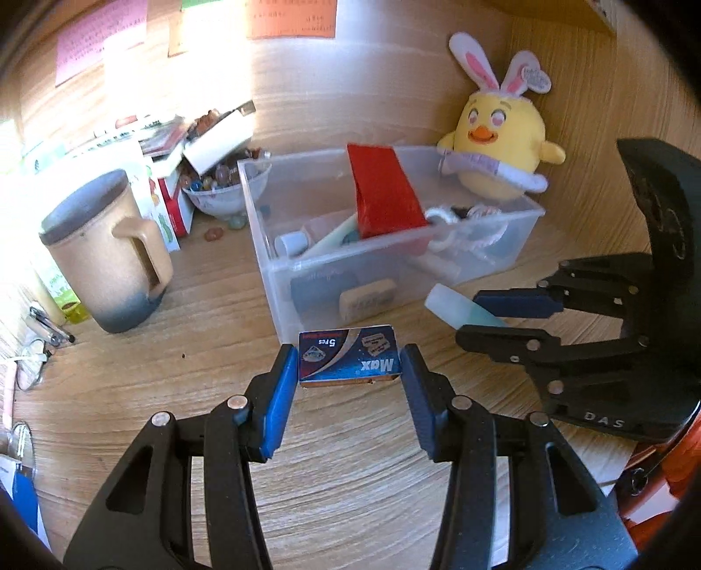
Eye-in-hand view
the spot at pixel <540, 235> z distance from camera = 316 mm
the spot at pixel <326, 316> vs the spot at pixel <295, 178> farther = the spot at pixel <295, 178>
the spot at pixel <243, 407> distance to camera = 74 mm
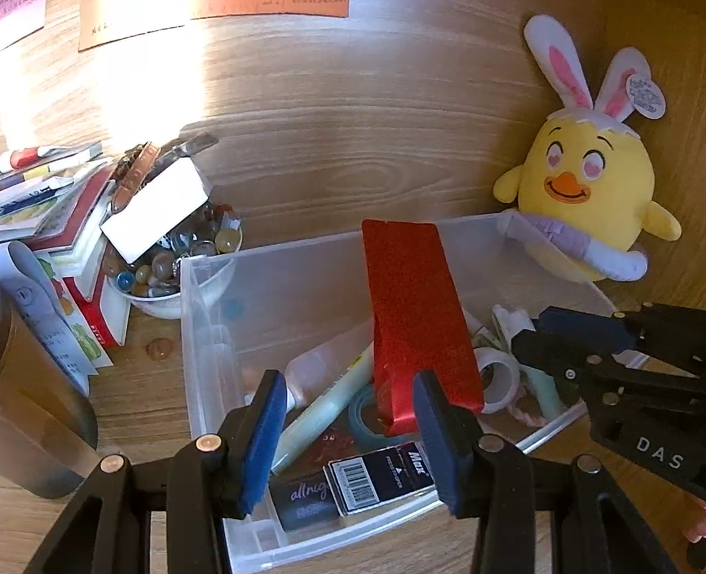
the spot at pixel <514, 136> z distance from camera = 326 mm
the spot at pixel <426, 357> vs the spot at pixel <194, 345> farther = the spot at pixel <426, 357>
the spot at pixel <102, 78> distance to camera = 165 mm
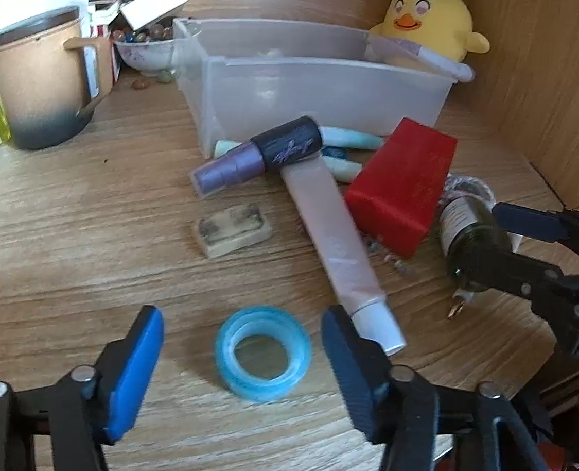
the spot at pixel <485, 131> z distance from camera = 386 mm
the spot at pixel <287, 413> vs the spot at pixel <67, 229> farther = the spot at pixel <67, 229>
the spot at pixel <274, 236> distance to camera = 185 mm
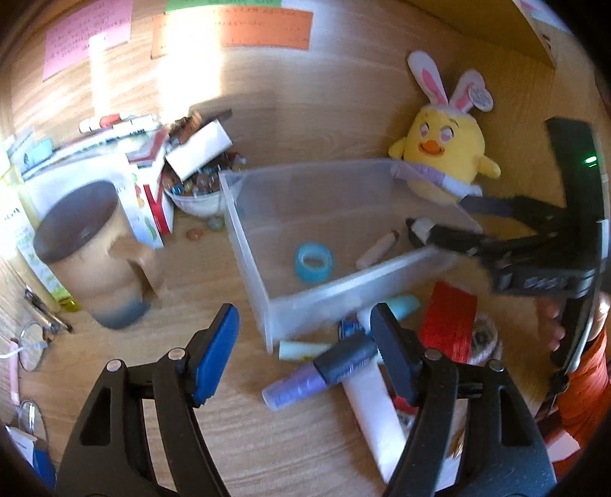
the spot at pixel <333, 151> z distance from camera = 379 mm
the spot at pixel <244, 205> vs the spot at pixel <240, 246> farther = the spot at pixel <244, 205>
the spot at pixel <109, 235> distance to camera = 121 mm
